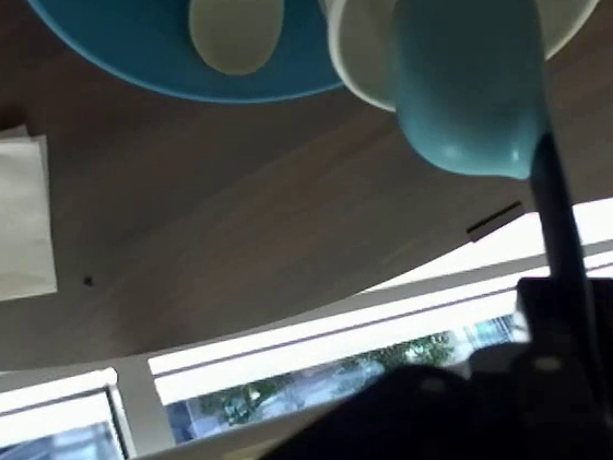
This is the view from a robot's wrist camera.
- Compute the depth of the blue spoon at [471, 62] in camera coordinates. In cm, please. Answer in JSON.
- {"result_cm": 16.8}
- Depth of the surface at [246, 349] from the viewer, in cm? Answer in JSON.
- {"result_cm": 106.7}
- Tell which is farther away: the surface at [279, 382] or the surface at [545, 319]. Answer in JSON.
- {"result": "surface at [279, 382]"}
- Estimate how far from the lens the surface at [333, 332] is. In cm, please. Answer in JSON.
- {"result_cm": 112.9}
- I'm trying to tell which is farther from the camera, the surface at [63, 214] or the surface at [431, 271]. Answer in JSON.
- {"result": "surface at [431, 271]"}
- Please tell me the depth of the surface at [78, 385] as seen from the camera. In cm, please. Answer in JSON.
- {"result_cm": 97.8}
